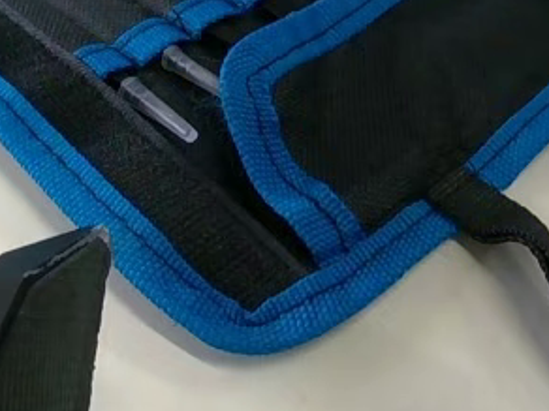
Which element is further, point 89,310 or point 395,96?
point 395,96

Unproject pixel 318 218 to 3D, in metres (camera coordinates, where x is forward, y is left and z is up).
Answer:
(0.156, -0.009, -0.003)

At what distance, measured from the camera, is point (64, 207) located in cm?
16.0

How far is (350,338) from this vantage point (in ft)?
0.48

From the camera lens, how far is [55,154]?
0.17 metres

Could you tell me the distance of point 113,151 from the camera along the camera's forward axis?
0.550 ft

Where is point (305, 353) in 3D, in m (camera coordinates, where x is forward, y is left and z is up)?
(0.146, -0.006, -0.029)

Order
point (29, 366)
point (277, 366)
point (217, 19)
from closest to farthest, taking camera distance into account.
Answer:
1. point (29, 366)
2. point (277, 366)
3. point (217, 19)

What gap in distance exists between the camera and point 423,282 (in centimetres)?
15.5

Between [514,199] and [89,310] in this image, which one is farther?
[514,199]

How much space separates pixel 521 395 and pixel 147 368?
0.233 ft

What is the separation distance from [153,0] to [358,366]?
11.4 centimetres

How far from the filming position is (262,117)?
168 mm

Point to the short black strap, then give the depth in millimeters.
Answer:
[499, 214], 158 millimeters

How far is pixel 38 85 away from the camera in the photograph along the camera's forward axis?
0.18 metres

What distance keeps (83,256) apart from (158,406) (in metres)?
0.06

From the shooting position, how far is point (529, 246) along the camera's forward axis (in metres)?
0.15
